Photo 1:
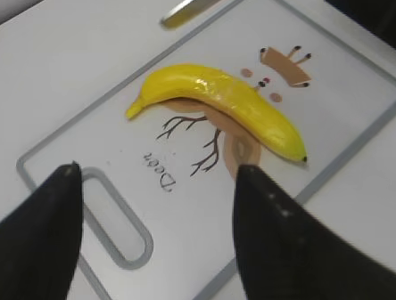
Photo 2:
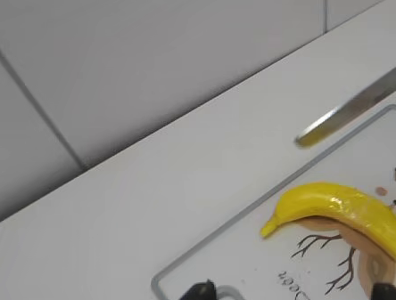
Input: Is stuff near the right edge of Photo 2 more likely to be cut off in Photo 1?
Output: no
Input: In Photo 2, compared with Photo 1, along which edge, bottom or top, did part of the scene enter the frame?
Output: top
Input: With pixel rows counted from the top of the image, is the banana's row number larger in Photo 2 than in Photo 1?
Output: yes
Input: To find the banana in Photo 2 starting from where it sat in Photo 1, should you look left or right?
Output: right
